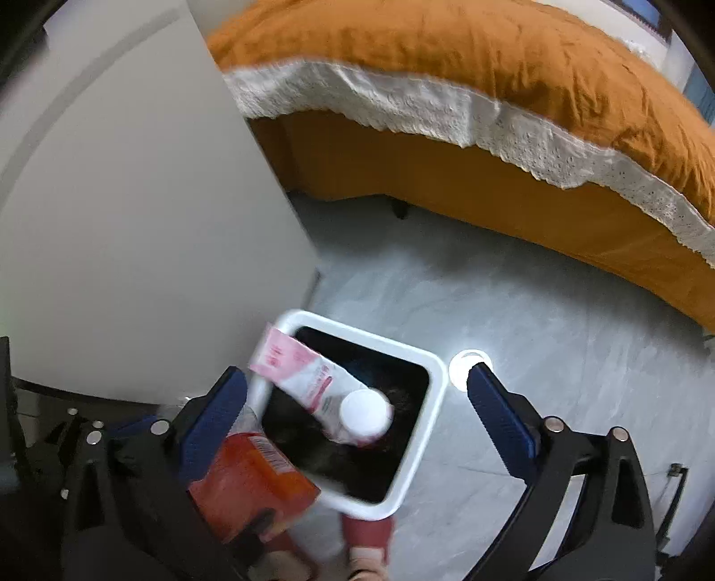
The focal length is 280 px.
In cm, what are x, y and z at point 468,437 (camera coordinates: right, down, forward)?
(24.2, 30.6, 49.6)

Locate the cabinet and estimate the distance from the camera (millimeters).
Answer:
(134,224), 170 millimeters

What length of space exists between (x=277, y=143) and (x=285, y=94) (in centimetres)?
15.2

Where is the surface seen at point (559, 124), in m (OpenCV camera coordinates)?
(0.256, -0.214, 0.221)

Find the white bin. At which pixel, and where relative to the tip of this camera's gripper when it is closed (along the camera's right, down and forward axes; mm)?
[436,371], offset (88, 48, 157)

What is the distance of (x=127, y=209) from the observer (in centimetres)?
15.8

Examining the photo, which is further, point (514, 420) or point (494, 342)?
point (494, 342)

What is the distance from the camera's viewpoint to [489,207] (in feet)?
1.518

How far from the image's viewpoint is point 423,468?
0.488 metres

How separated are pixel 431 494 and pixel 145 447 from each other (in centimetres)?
60.7

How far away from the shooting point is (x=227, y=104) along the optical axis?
0.713 ft

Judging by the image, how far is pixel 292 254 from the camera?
0.465 metres

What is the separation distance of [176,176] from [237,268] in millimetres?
155

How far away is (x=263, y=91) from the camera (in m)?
0.301

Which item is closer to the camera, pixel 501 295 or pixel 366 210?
pixel 501 295

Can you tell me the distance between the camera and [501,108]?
25.3 cm

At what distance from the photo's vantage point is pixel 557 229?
42.1 centimetres

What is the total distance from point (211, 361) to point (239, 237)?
165mm

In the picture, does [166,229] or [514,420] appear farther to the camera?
[166,229]
